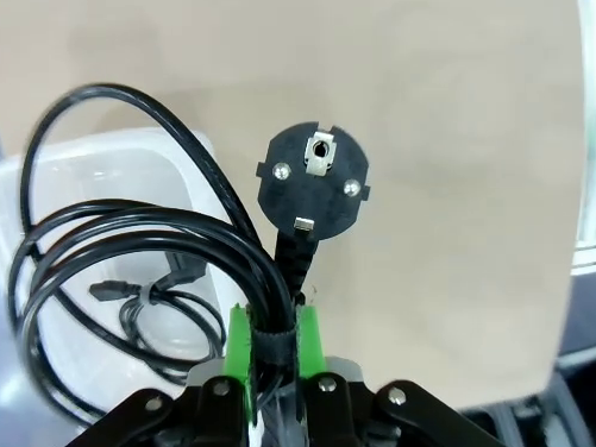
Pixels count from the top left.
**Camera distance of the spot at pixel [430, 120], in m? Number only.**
0.356

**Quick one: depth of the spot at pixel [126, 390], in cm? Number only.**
46.7

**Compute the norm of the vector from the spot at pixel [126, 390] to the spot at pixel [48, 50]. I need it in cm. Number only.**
39.3

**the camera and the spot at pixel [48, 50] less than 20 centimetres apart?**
No.

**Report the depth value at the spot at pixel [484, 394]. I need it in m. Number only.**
0.487

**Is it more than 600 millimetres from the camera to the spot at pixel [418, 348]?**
No.

